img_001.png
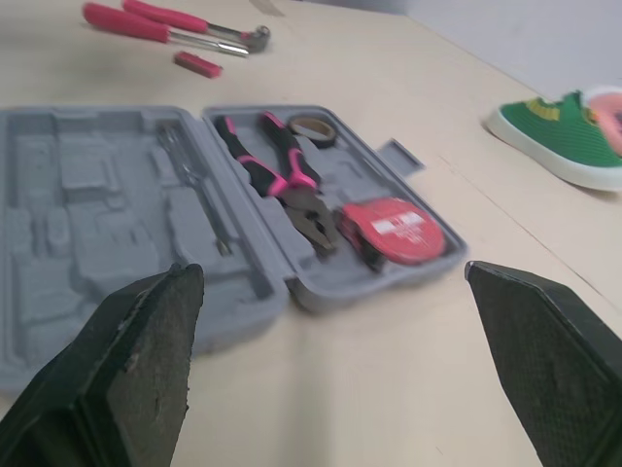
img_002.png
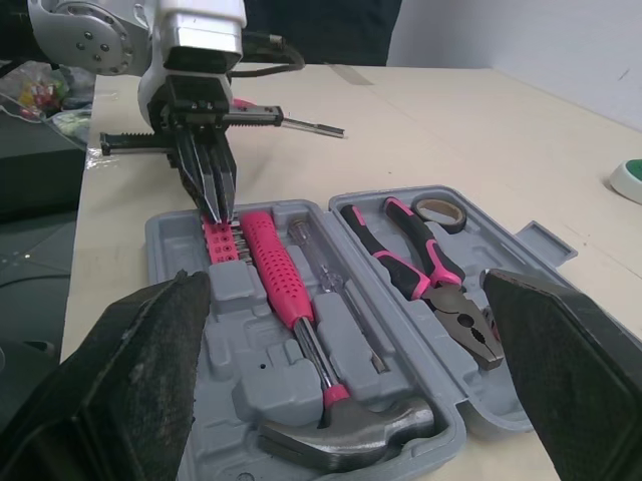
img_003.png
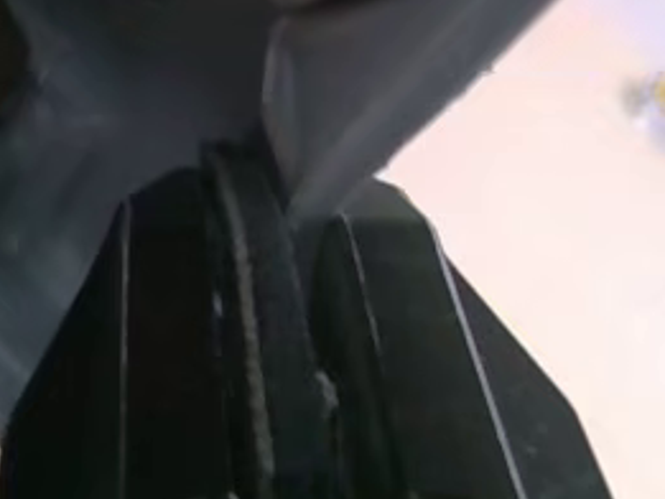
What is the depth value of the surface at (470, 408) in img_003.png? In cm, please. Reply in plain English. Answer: It's 6.5 cm away.
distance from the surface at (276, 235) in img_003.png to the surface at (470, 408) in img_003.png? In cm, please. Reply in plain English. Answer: About 1.9 cm apart.
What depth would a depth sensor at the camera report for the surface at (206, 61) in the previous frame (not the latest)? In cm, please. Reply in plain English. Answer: Roughly 23.4 cm.
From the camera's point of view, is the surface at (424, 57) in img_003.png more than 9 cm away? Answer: nope
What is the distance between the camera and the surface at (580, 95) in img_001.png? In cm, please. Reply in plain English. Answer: Approximately 42.0 cm.
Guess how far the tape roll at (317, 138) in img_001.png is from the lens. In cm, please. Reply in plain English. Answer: Depth: 31.8 cm.
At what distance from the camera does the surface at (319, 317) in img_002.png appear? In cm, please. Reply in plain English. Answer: Roughly 21.1 cm.
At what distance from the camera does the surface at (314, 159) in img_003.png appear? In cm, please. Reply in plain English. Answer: That's 7.5 cm.
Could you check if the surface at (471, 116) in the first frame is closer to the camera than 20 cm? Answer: nope
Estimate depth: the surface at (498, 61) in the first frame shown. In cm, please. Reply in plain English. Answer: Estimated at 71.9 cm.
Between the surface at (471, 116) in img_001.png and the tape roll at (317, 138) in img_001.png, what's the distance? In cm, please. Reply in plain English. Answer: Somewhere around 28.1 cm.
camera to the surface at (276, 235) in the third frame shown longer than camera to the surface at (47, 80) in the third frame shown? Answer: nope
